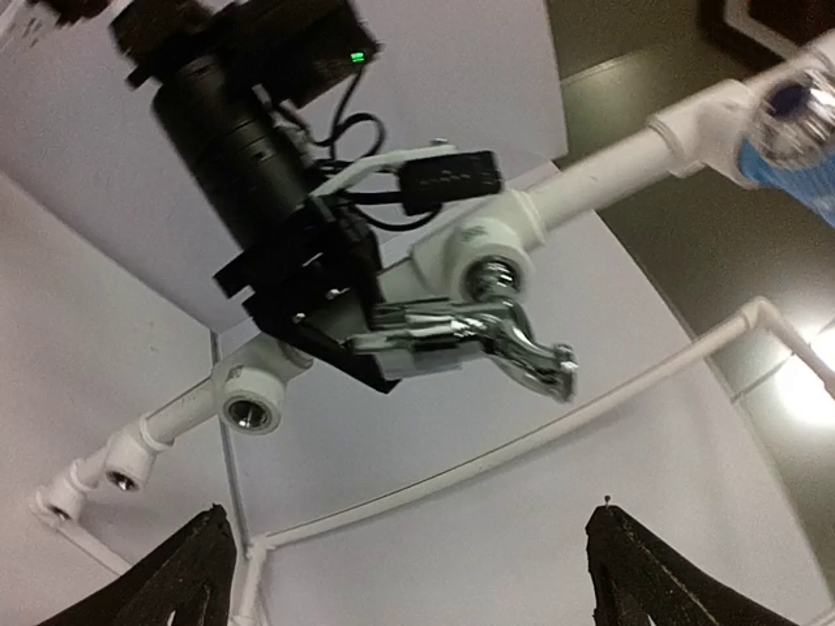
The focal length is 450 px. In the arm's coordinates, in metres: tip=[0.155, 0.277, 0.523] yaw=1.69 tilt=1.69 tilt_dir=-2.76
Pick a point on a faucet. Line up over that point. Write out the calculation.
Faucet: at (471, 342)
Where the gripper would land: left of the picture
Gap right in the picture ≈ -0.016 m (as if seen from straight overhead; perspective puts the point's pixel right of the landing spot)
Gap up in the picture ≈ 0.073 m
Picture right, in the arm's axes = (cos(yaw), sin(yaw)) = (cos(1.69), sin(1.69)) = (-0.119, 0.993)
Picture up, in the arm's axes = (-sin(yaw), cos(yaw)) = (-0.993, -0.119)
Move = gap right · picture right + gap up · picture up = -0.016 · (-0.119, 0.993) + 0.073 · (-0.993, -0.119) = (-0.071, -0.025) m
Goal = tip + move = (0.155, 0.277) + (-0.071, -0.025) = (0.084, 0.252) m
Distance to move = √((-0.071)² + (-0.025)²) = 0.075 m
Already lined up (within 0.02 m)? 0.075 ≥ 0.02, so no
